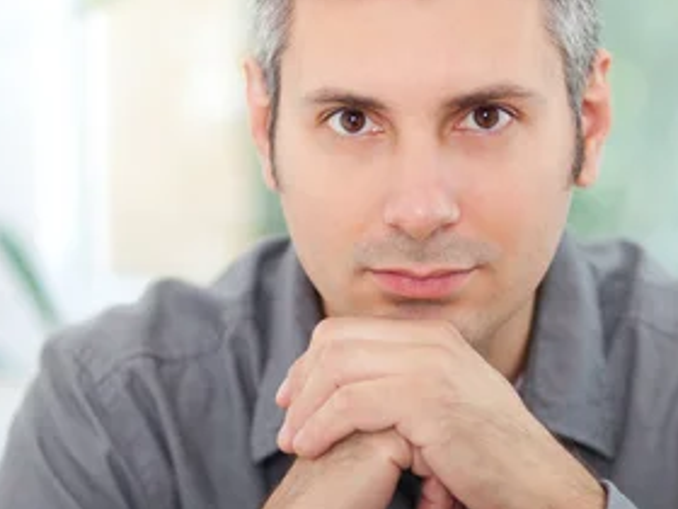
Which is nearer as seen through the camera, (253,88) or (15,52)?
(253,88)

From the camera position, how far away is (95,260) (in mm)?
2716

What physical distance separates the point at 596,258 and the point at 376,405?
43 cm

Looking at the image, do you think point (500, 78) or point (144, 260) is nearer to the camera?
point (500, 78)

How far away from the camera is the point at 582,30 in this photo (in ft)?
4.91

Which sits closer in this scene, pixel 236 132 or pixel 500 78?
pixel 500 78

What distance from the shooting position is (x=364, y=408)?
1.33 m

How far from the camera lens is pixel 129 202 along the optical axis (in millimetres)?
2733

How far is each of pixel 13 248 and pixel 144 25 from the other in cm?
54

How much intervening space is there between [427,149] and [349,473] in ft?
0.76

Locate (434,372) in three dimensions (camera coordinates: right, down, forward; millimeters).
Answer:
(65, 79, 1324)

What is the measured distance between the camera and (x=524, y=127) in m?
1.42

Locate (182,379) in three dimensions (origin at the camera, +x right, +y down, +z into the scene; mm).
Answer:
(-124, 99, 1555)

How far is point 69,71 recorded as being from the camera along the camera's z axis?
2672mm

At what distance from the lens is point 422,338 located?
1335 millimetres

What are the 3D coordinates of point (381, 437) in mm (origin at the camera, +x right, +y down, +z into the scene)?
(29, 125, 1339)

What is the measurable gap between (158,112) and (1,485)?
1270 mm

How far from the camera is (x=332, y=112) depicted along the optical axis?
141 cm

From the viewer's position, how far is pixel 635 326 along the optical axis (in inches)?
63.1

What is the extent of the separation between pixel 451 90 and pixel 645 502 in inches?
15.0

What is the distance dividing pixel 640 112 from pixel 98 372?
1034 millimetres
